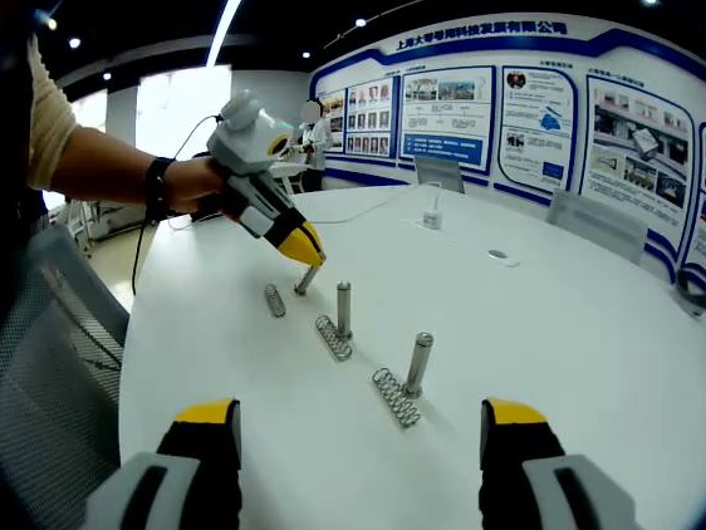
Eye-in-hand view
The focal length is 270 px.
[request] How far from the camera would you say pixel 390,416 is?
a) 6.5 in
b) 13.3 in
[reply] a
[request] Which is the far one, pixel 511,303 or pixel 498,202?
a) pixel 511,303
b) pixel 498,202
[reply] b
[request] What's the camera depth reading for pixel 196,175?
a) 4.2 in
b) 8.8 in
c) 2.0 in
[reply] b
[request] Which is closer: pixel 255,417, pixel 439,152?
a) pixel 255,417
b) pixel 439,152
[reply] a
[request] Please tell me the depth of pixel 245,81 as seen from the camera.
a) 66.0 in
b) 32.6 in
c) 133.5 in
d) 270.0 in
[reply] c
